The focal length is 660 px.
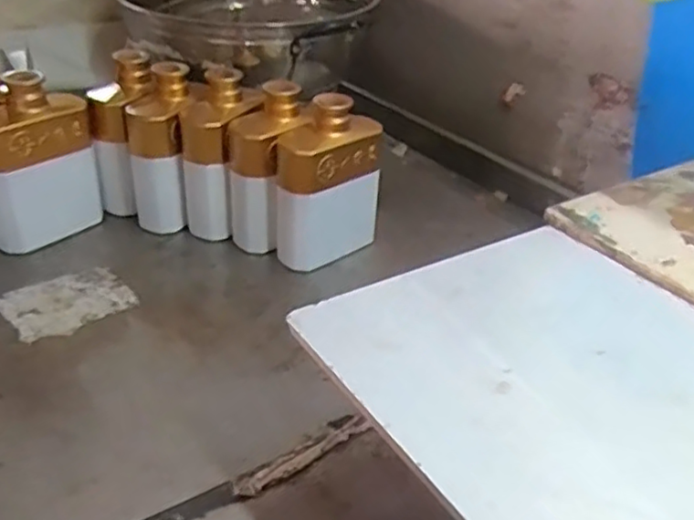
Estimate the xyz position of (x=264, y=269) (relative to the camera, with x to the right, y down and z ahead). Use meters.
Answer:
(-0.083, 0.010, 0.659)

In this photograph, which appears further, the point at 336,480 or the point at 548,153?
the point at 548,153

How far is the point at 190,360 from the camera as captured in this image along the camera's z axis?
21.39 inches

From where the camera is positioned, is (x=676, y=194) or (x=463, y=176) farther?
(x=463, y=176)

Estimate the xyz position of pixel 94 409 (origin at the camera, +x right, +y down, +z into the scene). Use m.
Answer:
(-0.191, 0.113, 0.498)

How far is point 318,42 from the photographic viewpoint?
27.85 inches

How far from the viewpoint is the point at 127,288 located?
0.618 m

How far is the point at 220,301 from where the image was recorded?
617 mm

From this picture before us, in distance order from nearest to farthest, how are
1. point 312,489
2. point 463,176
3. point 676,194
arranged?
point 312,489
point 676,194
point 463,176

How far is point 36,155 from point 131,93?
0.108m

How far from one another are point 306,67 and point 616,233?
0.385 metres

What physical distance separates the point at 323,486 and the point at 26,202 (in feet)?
1.360

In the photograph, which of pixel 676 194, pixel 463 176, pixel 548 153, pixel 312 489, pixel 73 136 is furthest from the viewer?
pixel 463 176

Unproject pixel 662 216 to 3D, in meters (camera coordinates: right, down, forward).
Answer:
(0.247, -0.034, 0.517)

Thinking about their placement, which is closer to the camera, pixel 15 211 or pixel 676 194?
pixel 676 194

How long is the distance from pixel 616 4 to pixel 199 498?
0.576 metres

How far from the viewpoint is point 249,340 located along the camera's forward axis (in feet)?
1.863

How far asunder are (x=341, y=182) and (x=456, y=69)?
0.966 feet

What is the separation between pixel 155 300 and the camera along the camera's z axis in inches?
24.21

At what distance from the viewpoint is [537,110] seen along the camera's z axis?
0.766 m

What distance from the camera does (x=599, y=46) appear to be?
666 mm

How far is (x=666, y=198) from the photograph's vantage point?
0.543 m

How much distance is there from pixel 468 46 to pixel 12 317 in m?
0.586
